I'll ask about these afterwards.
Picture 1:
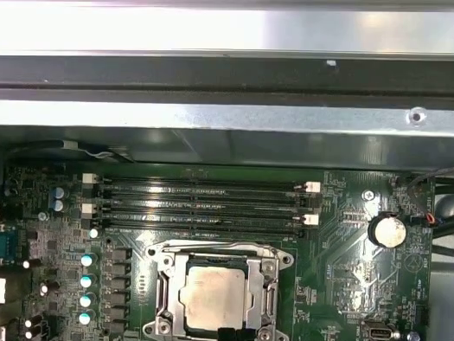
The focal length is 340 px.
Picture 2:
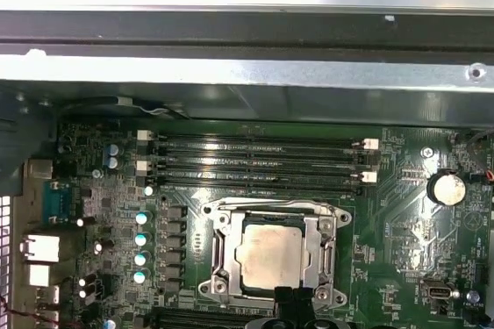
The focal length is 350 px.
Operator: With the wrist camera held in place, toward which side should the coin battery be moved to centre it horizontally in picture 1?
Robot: left
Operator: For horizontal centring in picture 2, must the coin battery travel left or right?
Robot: left
